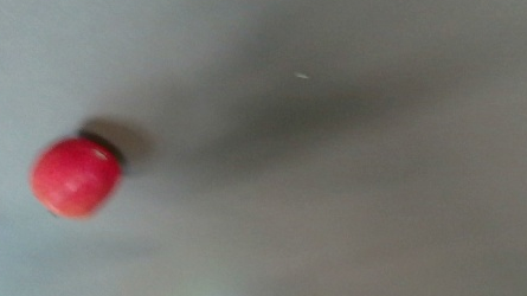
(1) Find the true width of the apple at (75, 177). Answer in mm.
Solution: 74 millimeters, roughly.
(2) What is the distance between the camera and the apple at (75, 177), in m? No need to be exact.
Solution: 0.41 meters.
